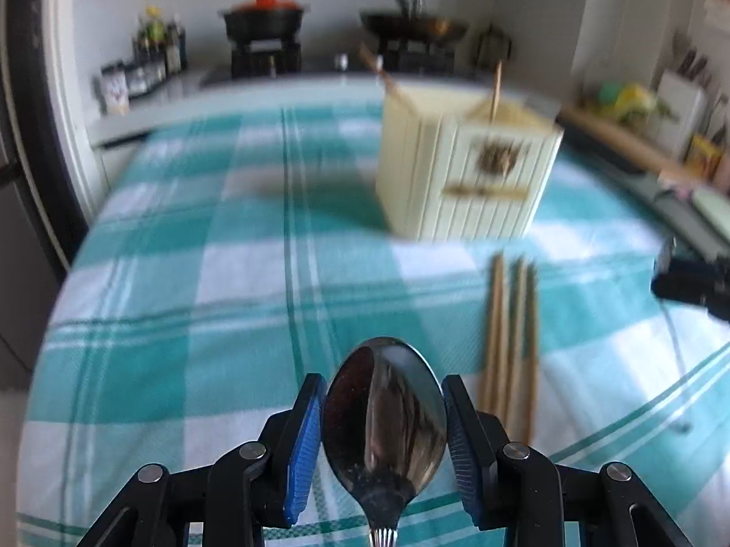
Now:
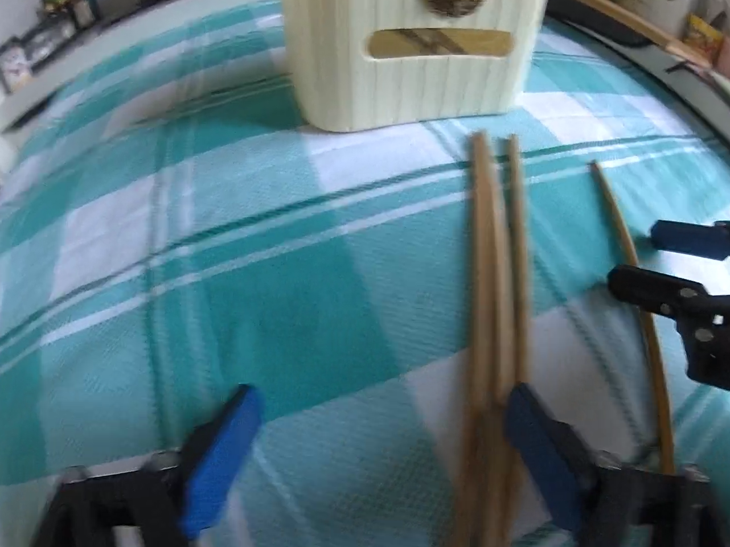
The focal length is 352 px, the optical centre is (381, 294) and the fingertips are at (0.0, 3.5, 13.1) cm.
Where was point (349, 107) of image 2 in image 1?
[422, 226]
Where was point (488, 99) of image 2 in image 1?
[506, 228]
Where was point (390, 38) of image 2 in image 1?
[454, 188]
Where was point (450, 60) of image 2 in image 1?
[486, 203]
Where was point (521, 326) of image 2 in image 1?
[512, 364]
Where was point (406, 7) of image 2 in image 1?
[467, 172]
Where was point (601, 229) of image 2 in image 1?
[572, 318]
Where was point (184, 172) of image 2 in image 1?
[307, 247]
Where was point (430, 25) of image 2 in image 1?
[479, 183]
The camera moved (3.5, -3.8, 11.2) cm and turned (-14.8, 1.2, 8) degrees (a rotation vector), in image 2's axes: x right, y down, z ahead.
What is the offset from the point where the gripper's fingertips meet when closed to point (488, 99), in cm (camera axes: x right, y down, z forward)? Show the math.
Same point in image 1: (506, 228)
Lens distortion: too large to triangulate
Estimated depth ≈ 20.5 cm
Right of the camera ≈ 7.3 cm
Down from the camera ≈ -13.3 cm
Offset = (right, down, depth) - fingertips = (7.3, -13.3, 20.5) - (0.0, 3.5, 13.1) = (7.3, -16.8, 7.4) cm
Between the fingers? no
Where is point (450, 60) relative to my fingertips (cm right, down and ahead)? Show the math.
Same point in image 1: (486, 203)
Lens distortion: too large to triangulate
Estimated depth ≈ 17.2 cm
Right of the camera ≈ 4.1 cm
Down from the camera ≈ -13.9 cm
Offset = (right, down, depth) - fingertips = (4.1, -13.9, 17.2) - (0.0, 3.5, 13.1) = (4.1, -17.4, 4.1) cm
Between the fingers? no
